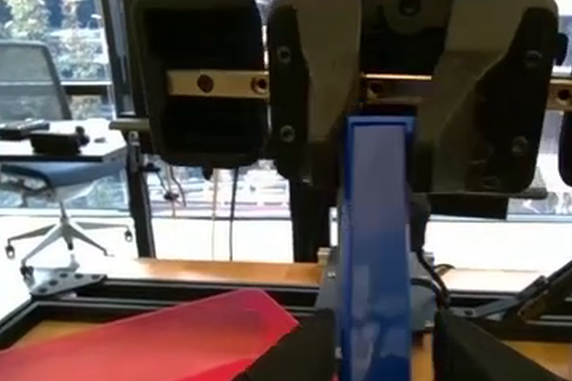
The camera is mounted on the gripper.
fingertips → the blue block located at (372, 309): 1.4 centimeters.
